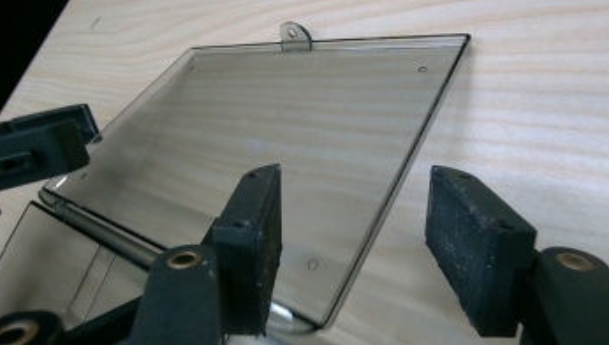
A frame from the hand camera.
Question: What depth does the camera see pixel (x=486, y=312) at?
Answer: Roughly 0.072 meters.

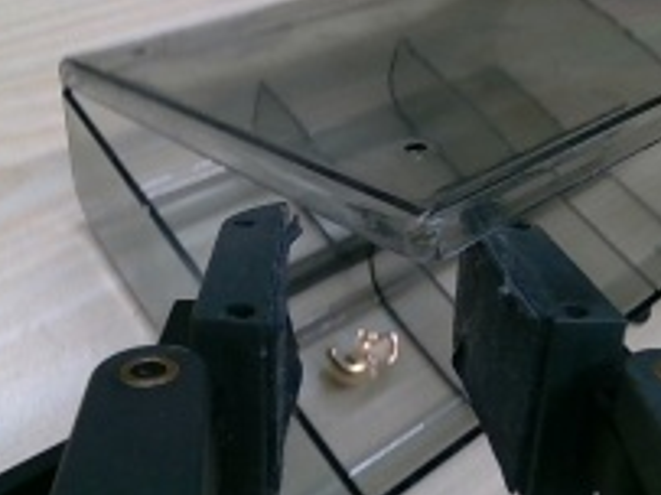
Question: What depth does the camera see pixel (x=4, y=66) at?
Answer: Roughly 0.235 meters.

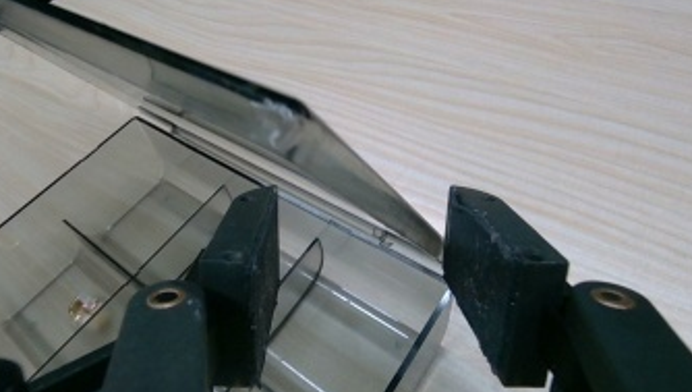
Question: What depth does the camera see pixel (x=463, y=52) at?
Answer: Roughly 0.298 meters.

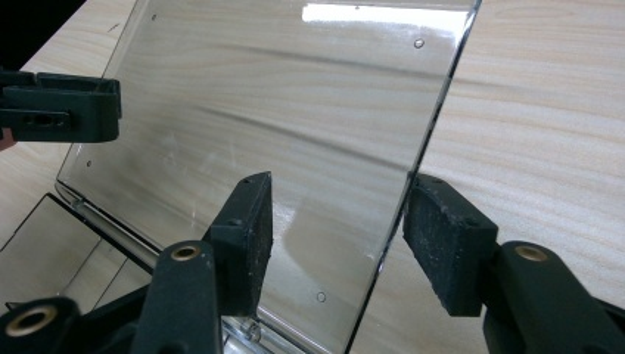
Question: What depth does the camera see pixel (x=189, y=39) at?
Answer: Roughly 0.288 meters.

